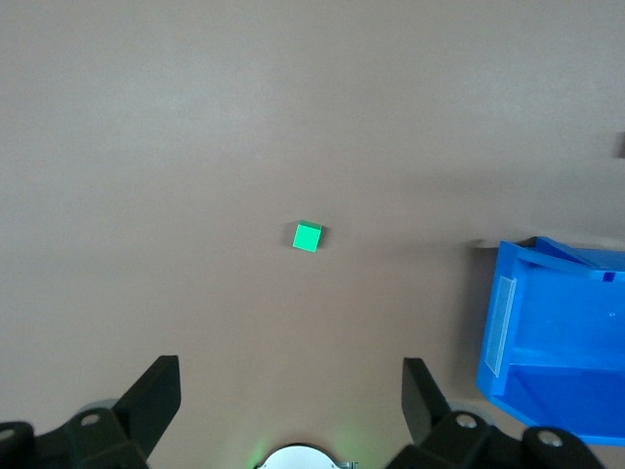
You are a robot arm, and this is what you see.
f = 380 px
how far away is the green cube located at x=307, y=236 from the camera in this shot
55.8 centimetres.
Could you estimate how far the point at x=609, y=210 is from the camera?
55.3 centimetres.
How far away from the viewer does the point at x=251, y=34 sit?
52.4 centimetres.
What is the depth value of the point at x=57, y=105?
56.3 centimetres.
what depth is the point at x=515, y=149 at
54.1 centimetres.
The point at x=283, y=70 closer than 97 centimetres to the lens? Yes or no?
Yes.
